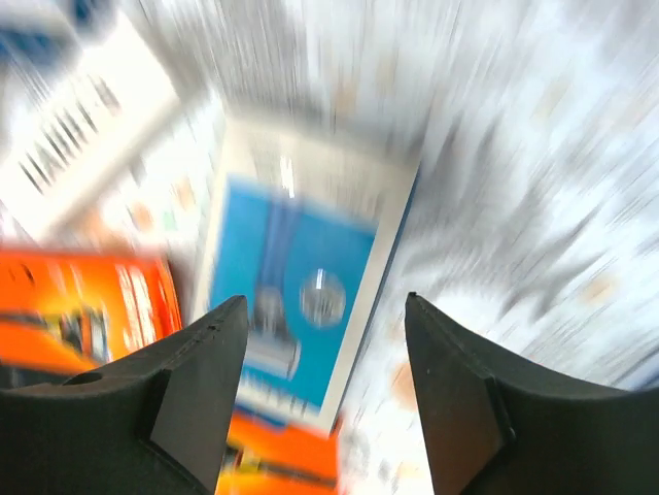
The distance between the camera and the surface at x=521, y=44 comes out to 20.1 centimetres.
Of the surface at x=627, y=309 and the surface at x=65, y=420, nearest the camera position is the surface at x=65, y=420.
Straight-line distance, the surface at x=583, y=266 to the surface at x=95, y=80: 29.9 centimetres.
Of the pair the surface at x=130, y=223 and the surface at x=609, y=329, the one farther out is the surface at x=130, y=223.
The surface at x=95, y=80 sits 23.3 centimetres from the camera.
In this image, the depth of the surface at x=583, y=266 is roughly 22.5 centimetres.
